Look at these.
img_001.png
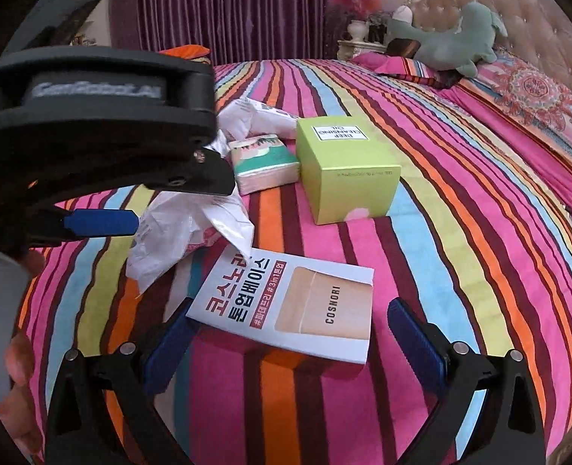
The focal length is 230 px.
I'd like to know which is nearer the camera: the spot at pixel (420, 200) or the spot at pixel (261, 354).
The spot at pixel (261, 354).

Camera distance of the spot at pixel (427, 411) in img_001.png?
Around 0.075 m.

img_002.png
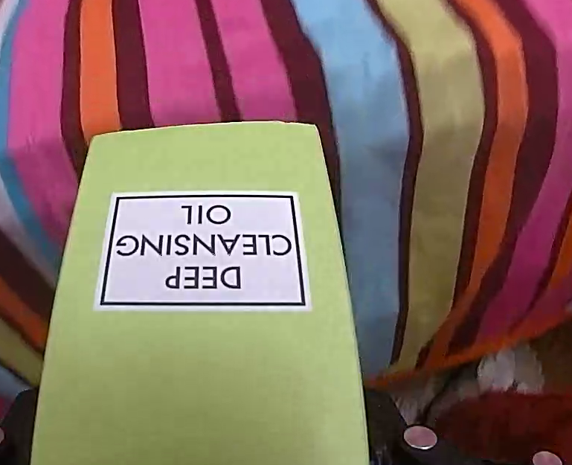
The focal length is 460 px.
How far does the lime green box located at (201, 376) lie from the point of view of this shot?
Around 0.070 m.

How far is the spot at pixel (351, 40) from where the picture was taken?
Around 0.165 m.

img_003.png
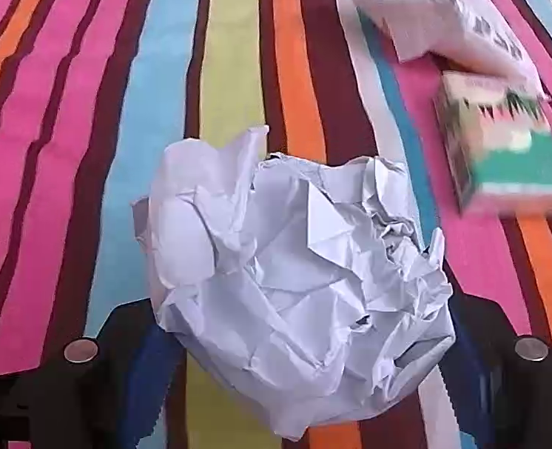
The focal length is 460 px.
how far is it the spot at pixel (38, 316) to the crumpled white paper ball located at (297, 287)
Around 0.116 m.

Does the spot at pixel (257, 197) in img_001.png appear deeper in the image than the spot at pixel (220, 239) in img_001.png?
Yes.

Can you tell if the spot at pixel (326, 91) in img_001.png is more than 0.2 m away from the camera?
Yes.

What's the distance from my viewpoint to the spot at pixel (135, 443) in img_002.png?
Around 0.062 m.

